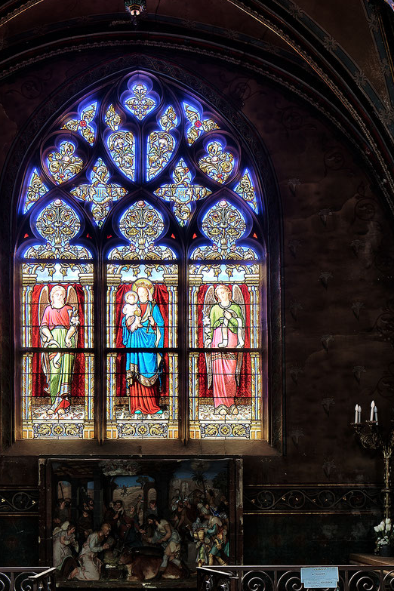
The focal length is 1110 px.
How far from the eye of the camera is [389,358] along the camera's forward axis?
15738mm

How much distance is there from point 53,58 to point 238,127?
9.45 ft

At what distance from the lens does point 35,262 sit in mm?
16036

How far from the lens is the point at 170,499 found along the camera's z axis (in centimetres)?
1480

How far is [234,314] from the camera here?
1620 centimetres

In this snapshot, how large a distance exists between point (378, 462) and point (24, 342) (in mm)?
5235

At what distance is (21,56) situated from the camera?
620 inches

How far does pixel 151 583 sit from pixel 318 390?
3.61 m

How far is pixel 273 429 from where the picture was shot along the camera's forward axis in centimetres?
1564

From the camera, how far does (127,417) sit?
15834 millimetres

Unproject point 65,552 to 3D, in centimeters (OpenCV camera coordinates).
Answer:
(-173, 337, 1453)

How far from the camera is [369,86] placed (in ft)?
48.1

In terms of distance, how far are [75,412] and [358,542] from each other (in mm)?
4317

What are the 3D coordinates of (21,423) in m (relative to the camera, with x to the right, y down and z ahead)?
(-2.49, 1.82, 15.66)

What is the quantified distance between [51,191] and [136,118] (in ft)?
5.47

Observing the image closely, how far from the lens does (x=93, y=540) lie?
14.4 m

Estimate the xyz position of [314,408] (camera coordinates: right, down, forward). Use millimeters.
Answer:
(1639, 1585, 15645)

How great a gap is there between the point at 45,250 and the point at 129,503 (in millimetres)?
3896
